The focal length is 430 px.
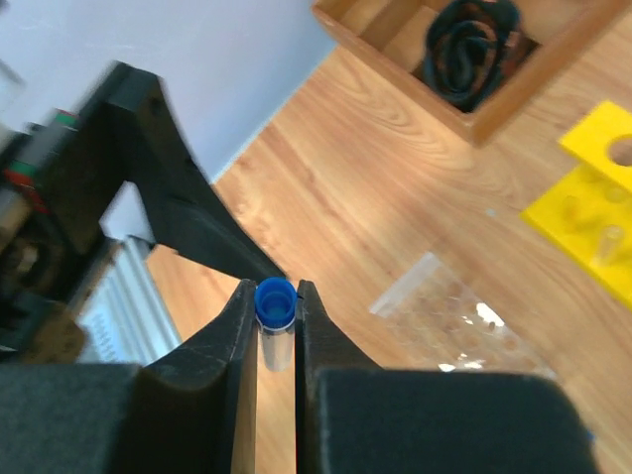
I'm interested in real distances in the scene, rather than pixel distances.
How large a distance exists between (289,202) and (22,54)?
0.307m

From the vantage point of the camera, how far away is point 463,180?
1.344ft

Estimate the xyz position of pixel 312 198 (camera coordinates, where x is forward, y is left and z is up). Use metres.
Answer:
(0.487, 0.005, 0.044)

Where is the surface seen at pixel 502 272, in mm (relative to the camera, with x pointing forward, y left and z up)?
(373, -160, -30)

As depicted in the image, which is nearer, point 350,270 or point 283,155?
point 350,270

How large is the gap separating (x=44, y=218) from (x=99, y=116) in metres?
0.041

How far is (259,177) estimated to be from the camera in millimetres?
534

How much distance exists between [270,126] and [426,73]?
0.226m

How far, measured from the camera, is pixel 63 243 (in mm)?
157

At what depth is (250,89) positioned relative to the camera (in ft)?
1.806

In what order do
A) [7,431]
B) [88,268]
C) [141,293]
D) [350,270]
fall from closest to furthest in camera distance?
[7,431] → [88,268] → [350,270] → [141,293]

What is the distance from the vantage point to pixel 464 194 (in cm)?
40.5

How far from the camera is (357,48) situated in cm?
46.6

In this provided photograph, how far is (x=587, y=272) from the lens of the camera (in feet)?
1.117

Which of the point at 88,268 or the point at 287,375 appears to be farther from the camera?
the point at 287,375

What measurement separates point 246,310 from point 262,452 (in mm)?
384

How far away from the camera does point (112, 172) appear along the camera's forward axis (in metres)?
0.167

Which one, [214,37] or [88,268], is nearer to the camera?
[88,268]

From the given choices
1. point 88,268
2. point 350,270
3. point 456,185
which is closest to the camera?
point 88,268

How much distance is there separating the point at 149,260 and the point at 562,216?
19.73 inches

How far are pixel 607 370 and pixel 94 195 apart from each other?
35.9cm

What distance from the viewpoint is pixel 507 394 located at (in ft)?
0.109

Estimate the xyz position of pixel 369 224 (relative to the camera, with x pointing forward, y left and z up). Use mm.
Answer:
(445, -55, 13)
